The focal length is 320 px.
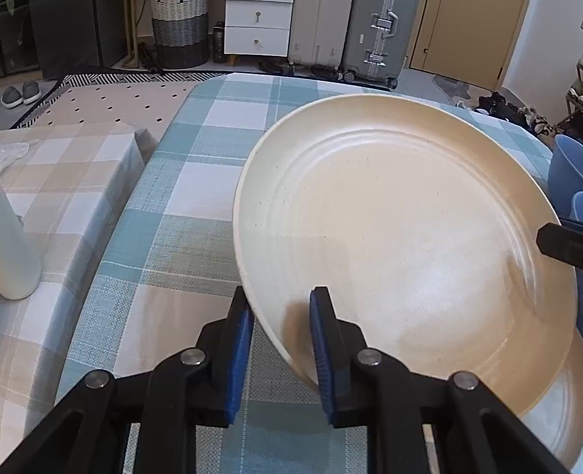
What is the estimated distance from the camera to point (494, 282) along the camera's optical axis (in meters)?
0.171

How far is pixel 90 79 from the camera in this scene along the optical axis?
179.3 centimetres

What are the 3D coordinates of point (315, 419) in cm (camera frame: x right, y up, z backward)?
(1.9, -14.2, -21.6)

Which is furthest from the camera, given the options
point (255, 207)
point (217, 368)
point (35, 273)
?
point (35, 273)

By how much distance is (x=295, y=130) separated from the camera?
178 millimetres

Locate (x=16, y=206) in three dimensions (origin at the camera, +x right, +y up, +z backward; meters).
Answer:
(-0.518, 0.043, -0.429)

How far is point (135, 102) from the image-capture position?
5.259 feet

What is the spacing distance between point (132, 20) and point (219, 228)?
261.8 cm

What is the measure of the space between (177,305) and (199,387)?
0.212 metres

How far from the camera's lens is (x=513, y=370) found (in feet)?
0.440

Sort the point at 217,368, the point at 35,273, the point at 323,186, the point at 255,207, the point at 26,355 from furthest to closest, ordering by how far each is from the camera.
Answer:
the point at 35,273, the point at 26,355, the point at 323,186, the point at 255,207, the point at 217,368

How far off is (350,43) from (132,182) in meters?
1.892

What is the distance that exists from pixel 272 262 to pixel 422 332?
0.288ft

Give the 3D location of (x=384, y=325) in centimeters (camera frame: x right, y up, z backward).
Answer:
(4.7, -4.6, -15.3)

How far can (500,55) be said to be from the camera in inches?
89.64

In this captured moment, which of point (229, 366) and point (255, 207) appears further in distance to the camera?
point (255, 207)

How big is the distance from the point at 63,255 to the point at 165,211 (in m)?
0.221

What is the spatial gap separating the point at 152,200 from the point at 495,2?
10.852ft

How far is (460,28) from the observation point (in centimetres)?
214.4

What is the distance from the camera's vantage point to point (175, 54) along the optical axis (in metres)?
1.875

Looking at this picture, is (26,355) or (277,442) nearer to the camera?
(277,442)

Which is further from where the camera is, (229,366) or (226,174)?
(226,174)

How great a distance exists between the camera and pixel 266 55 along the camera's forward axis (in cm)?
193.3
